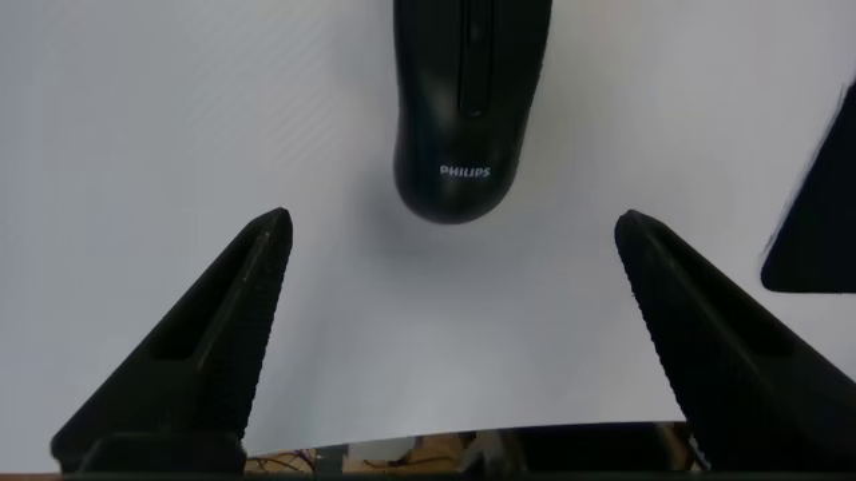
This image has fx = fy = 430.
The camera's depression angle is 63°.
